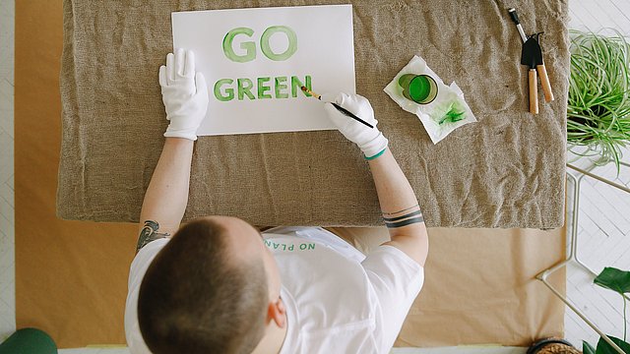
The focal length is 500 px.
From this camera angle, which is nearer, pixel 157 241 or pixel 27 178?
pixel 157 241

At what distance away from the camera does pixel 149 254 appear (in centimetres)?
84

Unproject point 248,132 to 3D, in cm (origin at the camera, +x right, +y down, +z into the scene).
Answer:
(-13, -8, 95)

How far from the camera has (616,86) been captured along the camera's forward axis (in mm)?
1187

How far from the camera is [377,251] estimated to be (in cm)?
88

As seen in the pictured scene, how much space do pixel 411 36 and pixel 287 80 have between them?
0.25m

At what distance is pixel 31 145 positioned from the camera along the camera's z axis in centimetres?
146

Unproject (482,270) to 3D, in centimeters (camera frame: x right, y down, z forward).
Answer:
(47, 27, 141)

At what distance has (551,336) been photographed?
4.65 ft

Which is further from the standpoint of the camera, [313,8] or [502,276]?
[502,276]

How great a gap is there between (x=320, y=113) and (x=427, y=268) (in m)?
0.67

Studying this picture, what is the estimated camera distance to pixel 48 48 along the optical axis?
1.45 metres

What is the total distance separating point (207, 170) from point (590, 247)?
3.82 ft

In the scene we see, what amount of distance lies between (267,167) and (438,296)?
0.73 m

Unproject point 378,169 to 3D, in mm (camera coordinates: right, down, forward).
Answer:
(115, -13, 907)

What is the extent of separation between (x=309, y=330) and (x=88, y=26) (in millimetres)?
706

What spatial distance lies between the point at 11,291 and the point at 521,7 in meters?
1.52

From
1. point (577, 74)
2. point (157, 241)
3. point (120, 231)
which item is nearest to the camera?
point (157, 241)

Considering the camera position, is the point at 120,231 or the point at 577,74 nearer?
the point at 577,74

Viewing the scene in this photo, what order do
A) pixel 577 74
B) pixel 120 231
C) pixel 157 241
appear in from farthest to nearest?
pixel 120 231
pixel 577 74
pixel 157 241

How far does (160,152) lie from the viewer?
0.95m

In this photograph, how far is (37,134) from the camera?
1.46m

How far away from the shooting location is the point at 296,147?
947mm
